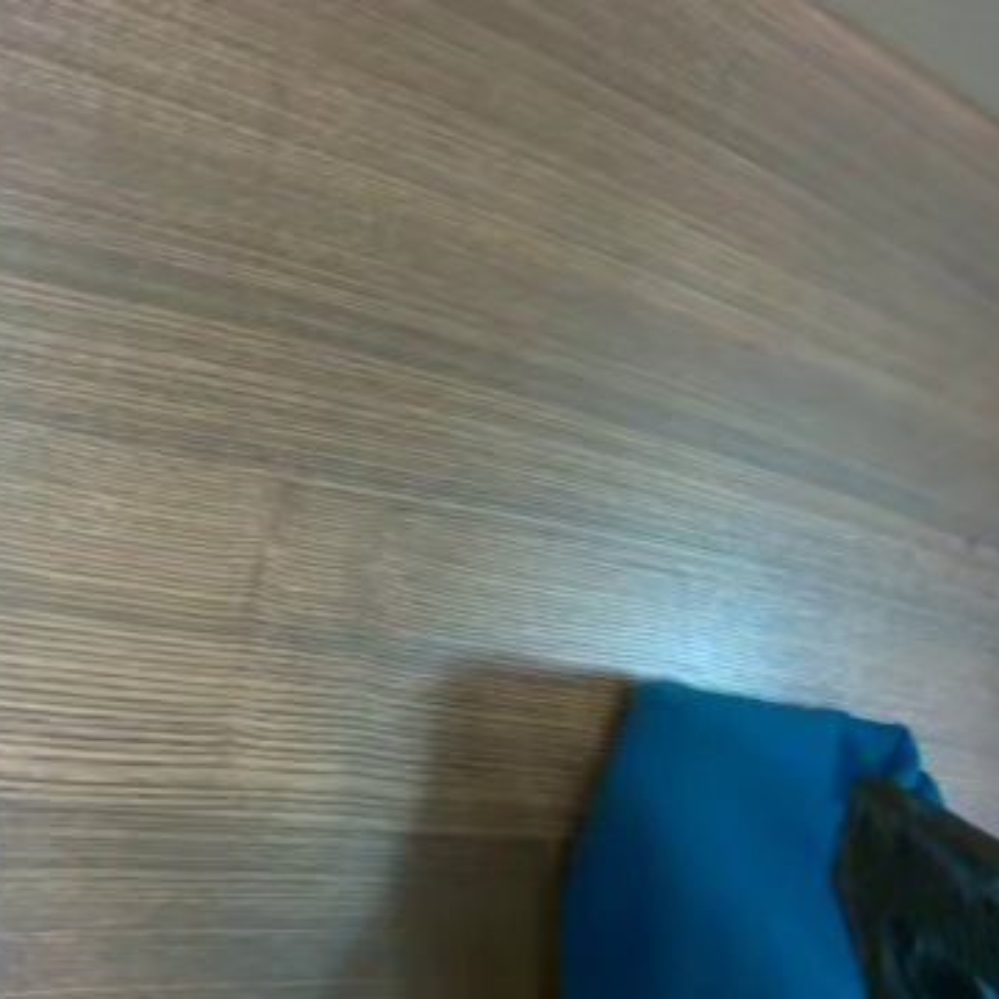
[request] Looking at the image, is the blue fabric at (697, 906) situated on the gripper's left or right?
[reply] To bring the tool in line with the blue fabric at (697, 906), nudge it right.
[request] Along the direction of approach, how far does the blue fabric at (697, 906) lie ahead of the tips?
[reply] Looking down the gripper's axis, the fingertips are behind the blue fabric at (697, 906) by 0.131 m.
